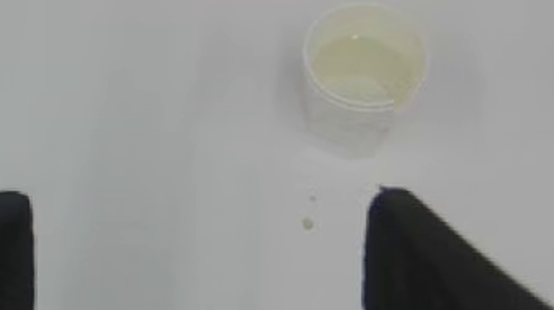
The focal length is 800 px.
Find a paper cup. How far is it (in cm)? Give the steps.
Position in the image: (365, 53)
Endpoints: (313, 132), (395, 12)
Span in the image = √((395 - 313)² + (132 - 12)²) = 145 px
True span ≈ 9.2 cm
Distance = focal length × true span / span in the image = 800 × 9.2 / 145 = 50.8 cm
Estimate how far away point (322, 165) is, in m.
0.52
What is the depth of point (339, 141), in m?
0.51
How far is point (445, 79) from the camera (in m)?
0.55
